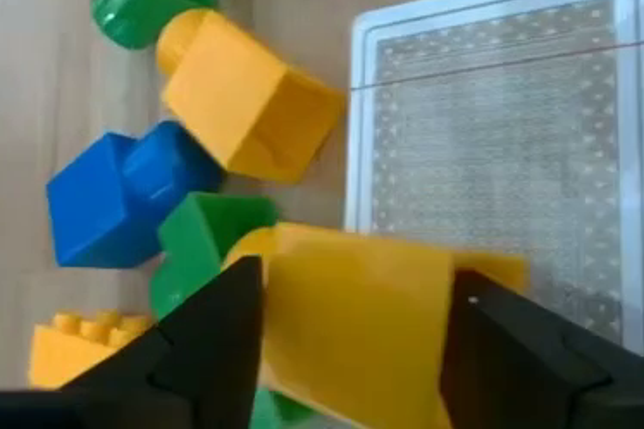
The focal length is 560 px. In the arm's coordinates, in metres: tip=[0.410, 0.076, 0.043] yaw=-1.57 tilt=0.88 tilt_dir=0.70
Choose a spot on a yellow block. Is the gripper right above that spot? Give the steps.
Yellow block: pixel (357, 300)
Where the gripper would land: (338, 276)
Gap right in the picture ≈ 0.012 m
Gap up in the picture ≈ -0.006 m
Picture right, in the arm's axes = (cos(yaw), sin(yaw)) = (cos(-1.57), sin(-1.57)) = (0.001, -1.000)
Picture up, in the arm's axes = (-sin(yaw), cos(yaw)) = (1.000, 0.001)
Move = gap right × picture right + gap up × picture up = 0.012 × (0.001, -1.000) + (-0.006) × (1.000, 0.001) = (-0.006, -0.012) m
New position = tip + move = (0.410, 0.076) + (-0.006, -0.012) = (0.404, 0.064) m
Distance to move = √((-0.006)² + (-0.012)²) = 0.013 m
Lined up (within 0.02 m)? 0.013 < 0.02, so yes
